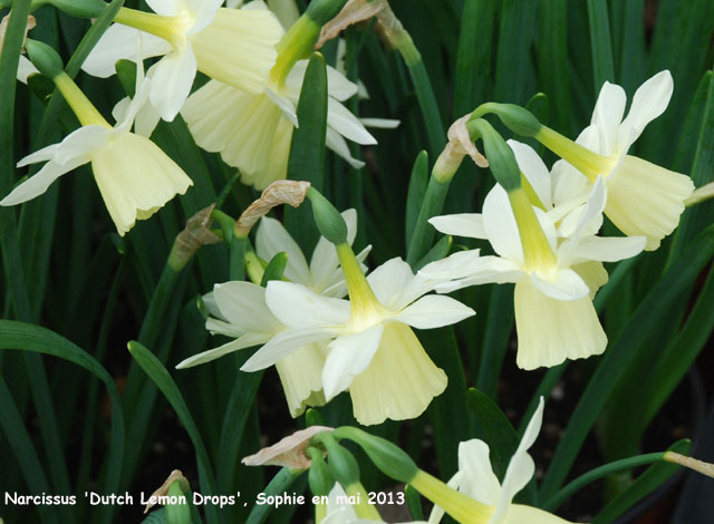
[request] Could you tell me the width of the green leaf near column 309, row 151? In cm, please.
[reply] 0.9 cm
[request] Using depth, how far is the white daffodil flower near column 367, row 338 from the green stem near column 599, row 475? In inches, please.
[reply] 4.9 in
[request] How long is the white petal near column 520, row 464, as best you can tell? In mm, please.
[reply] 30 mm
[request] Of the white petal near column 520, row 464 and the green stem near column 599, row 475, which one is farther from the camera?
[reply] The green stem
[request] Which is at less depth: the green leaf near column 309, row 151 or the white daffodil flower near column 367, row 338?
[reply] The white daffodil flower
